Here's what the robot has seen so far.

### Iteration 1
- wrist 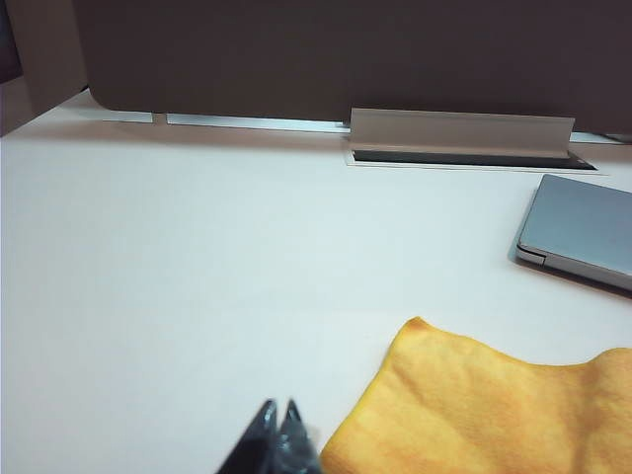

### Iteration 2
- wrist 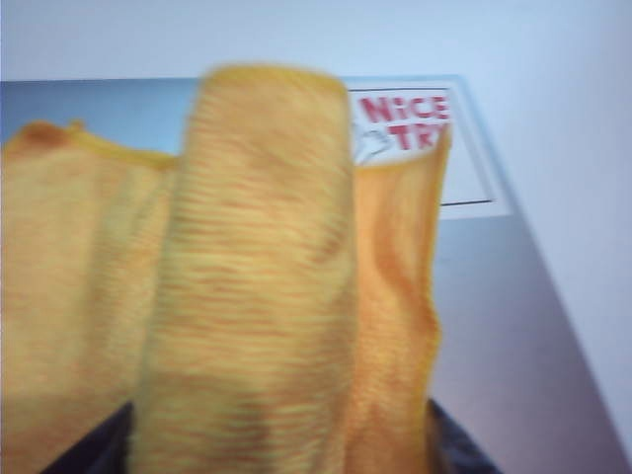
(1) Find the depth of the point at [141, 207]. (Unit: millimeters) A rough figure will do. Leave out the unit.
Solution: 166
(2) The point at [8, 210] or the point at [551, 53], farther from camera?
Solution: point at [551, 53]
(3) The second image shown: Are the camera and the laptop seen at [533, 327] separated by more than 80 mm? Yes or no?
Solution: Yes
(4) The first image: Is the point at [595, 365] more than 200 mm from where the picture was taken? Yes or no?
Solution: Yes
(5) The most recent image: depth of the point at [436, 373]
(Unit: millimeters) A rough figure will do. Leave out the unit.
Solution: 171
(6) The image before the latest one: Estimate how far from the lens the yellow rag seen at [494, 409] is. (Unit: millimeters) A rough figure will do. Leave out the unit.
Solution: 266
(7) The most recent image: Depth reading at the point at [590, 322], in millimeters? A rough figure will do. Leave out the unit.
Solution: 216
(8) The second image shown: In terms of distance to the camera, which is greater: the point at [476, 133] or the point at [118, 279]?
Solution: point at [476, 133]
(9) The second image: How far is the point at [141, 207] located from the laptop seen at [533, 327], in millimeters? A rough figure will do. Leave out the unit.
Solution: 164
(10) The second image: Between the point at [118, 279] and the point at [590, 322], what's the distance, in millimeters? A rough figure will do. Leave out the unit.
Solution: 209
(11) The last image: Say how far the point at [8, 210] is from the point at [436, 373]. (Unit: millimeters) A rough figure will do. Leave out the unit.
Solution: 167
